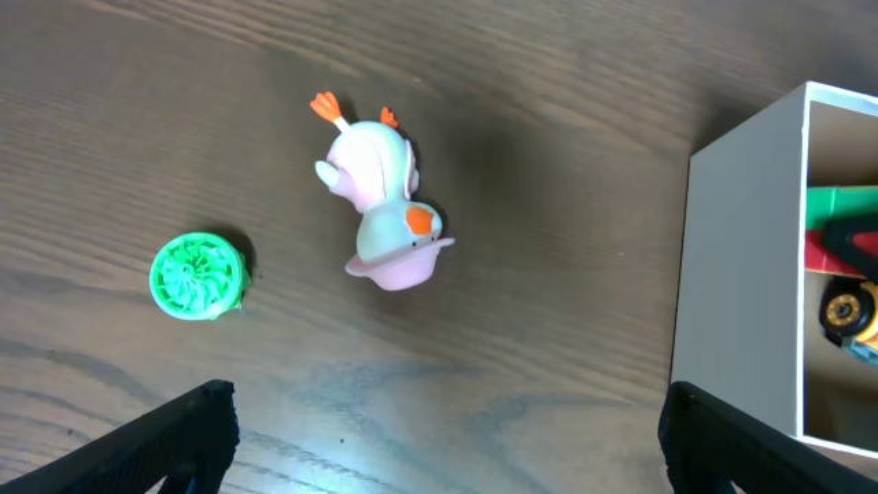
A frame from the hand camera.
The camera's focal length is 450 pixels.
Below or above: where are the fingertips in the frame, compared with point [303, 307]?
below
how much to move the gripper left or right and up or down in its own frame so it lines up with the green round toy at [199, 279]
0.140 m to the left, 0.057 m down
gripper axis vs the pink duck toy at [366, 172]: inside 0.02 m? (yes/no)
no
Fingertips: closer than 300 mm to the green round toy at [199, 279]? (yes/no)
yes
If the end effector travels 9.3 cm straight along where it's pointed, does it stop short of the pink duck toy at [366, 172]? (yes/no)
yes
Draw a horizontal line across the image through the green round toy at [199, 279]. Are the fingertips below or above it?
below
